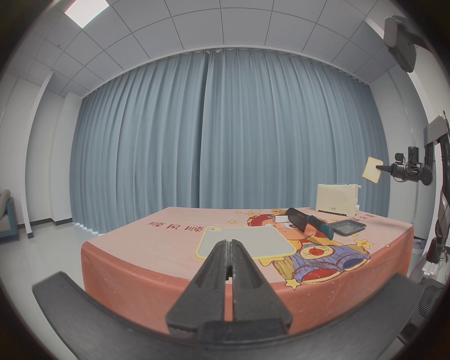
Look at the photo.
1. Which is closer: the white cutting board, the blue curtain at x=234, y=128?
The white cutting board.
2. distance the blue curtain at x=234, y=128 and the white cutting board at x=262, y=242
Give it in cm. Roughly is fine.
116 cm.
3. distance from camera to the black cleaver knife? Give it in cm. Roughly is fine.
39 cm.
